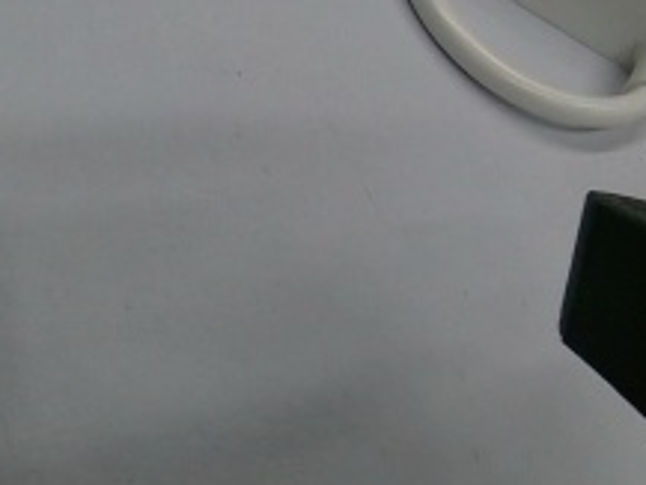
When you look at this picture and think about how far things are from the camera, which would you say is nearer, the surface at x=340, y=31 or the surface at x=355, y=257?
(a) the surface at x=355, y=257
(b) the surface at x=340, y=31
(a)
